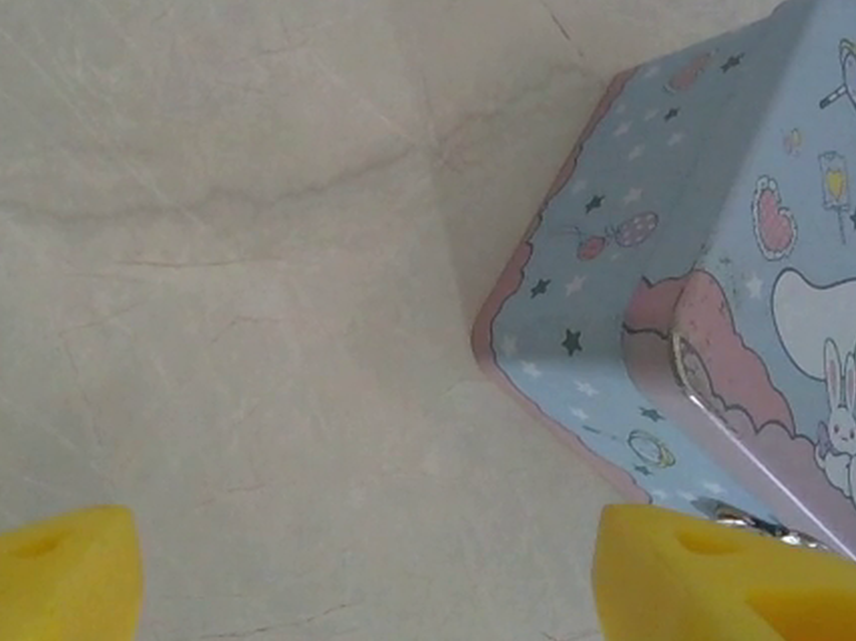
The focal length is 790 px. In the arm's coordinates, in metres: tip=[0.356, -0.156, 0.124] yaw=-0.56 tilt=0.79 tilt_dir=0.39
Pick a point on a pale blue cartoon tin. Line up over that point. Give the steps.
Pale blue cartoon tin: pixel (754, 298)
Spot straight below the gripper: (135, 466)
Error right in the image ≈ 0.117 m
Error up in the image ≈ 0.037 m
Image right, in the arm's axes = (cos(yaw), sin(yaw)) = (cos(-0.56), sin(-0.56)) = (0.847, -0.531)
Image up, in the arm's axes = (-sin(yaw), cos(yaw)) = (0.531, 0.847)
Move = error right · image right + error up · image up = 0.117 · (0.847, -0.531) + 0.037 · (0.531, 0.847) = (0.119, -0.031) m
Target = tip + move = (0.356, -0.156) + (0.119, -0.031) = (0.475, -0.187) m
Length of the move = √(0.119² + (-0.031)²) = 0.123 m
Already lined up (within 0.02 m)? 0.123 ≥ 0.02, so no
